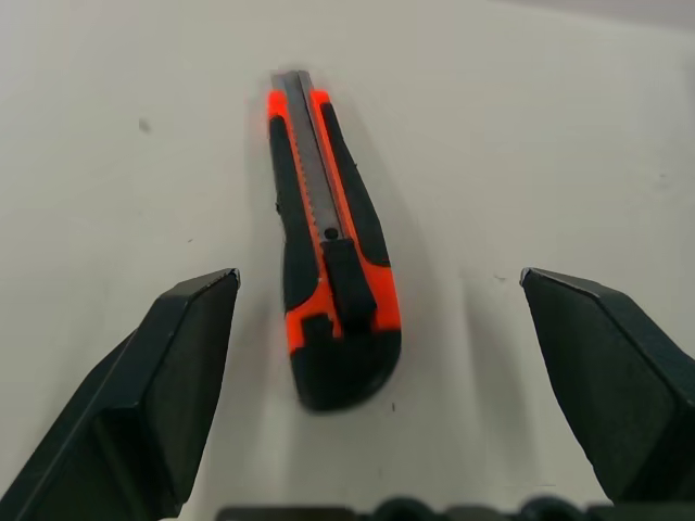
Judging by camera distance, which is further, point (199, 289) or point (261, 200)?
point (261, 200)

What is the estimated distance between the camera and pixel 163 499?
0.067 m

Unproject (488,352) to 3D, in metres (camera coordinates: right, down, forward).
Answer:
(0.049, 0.032, 0.150)

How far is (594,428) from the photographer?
74 mm

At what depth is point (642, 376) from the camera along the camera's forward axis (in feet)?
0.210

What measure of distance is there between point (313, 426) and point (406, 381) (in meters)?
0.034

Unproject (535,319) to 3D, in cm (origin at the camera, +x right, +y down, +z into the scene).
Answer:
(4.4, 1.4, 9.9)

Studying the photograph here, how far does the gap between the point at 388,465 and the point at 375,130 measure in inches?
5.61

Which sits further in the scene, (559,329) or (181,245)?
(181,245)

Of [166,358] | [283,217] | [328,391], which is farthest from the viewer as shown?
[283,217]

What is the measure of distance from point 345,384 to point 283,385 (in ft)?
0.072

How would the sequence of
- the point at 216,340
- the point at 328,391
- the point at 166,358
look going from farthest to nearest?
the point at 328,391 > the point at 216,340 > the point at 166,358

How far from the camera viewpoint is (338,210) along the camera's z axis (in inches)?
6.13

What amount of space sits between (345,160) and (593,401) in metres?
0.122

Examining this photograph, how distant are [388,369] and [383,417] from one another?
1.7cm

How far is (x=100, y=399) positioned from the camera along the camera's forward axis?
0.059 m

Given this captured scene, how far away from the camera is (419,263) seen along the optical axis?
16.6cm

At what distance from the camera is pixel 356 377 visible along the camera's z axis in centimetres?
12.9

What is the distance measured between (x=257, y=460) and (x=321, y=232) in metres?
0.075

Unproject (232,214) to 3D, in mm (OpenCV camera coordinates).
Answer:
(-45, -18, 168)

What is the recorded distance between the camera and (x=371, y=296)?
0.135m

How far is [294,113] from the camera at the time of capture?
18.3 cm

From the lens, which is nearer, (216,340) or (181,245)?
(216,340)
